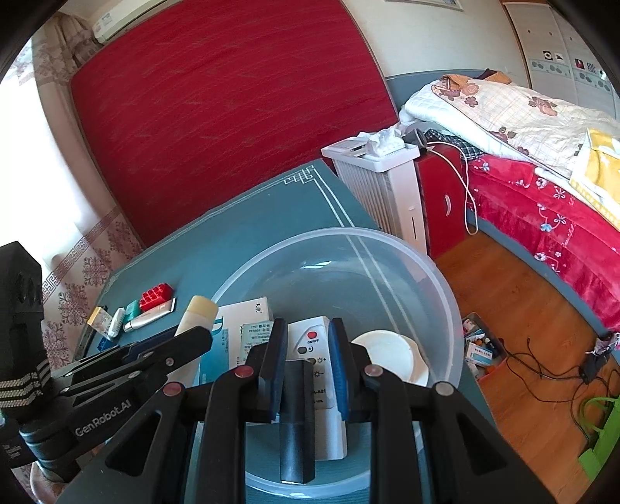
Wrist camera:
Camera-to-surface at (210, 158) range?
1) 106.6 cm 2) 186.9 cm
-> 1
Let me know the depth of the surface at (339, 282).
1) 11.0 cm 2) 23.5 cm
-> 2
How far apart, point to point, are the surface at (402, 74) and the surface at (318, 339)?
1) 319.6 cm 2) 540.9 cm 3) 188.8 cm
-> 3
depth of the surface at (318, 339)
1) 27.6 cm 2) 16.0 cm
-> 2
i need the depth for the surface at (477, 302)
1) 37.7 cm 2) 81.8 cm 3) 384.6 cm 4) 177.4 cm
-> 2
